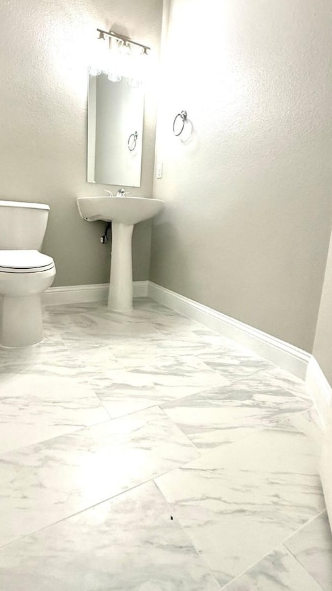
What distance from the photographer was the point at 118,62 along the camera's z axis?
221 cm

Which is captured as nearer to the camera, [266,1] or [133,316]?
[266,1]

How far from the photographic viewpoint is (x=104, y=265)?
2.51m

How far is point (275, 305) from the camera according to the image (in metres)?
1.65

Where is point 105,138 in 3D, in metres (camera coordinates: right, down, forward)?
(-0.43, -1.12, 2.28)

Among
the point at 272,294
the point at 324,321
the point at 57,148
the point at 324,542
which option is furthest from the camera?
the point at 57,148

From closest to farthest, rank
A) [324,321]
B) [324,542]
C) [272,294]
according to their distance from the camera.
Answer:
[324,542] < [324,321] < [272,294]

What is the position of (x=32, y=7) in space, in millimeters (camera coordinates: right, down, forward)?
(-800, -1722, 1831)

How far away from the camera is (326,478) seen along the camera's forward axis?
2.98ft

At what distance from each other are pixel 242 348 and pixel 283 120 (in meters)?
1.15

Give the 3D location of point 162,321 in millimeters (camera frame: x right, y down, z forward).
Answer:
(-26, 156, 2205)

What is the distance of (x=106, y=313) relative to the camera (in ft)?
7.51

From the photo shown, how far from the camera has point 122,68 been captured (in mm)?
2243

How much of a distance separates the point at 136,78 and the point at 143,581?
8.80 ft

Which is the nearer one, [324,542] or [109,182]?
[324,542]

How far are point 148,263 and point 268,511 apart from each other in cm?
202

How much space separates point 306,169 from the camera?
1432 millimetres

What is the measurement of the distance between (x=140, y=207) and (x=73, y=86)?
926mm

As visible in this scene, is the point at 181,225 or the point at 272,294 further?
the point at 181,225

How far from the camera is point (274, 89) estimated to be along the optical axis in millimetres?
1521

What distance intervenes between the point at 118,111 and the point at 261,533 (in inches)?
96.2

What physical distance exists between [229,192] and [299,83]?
619mm

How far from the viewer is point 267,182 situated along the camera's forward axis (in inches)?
64.0
